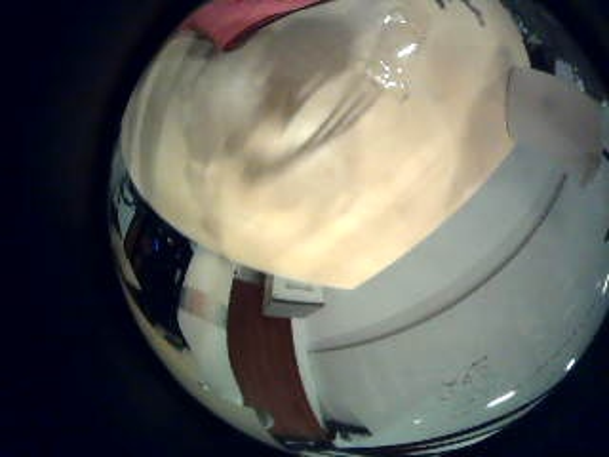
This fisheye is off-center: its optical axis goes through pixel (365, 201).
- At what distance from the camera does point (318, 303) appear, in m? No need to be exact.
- 0.92m
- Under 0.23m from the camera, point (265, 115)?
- yes
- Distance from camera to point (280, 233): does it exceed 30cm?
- no
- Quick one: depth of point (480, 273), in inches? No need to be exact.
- 19in
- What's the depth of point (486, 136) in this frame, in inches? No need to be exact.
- 7in
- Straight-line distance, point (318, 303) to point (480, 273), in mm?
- 1086mm
